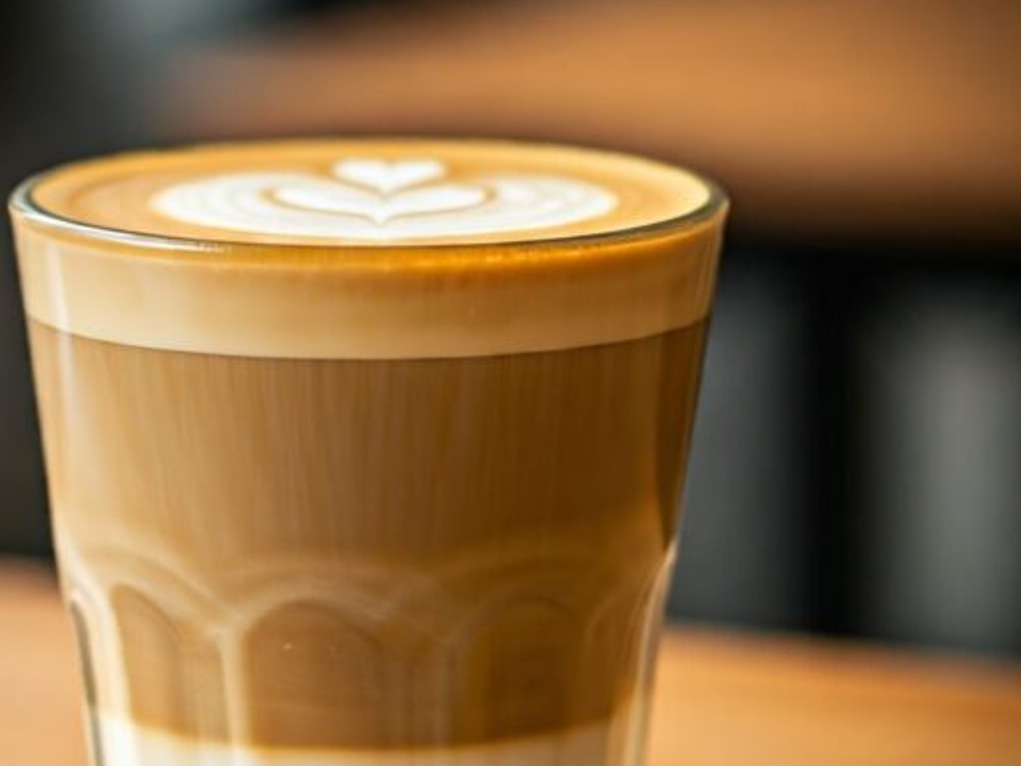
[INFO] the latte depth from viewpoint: 14 in
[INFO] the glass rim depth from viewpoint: 14 in
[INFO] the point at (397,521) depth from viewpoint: 14 in
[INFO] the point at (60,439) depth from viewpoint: 15 in
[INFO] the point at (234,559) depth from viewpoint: 15 in
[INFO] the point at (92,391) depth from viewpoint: 15 in
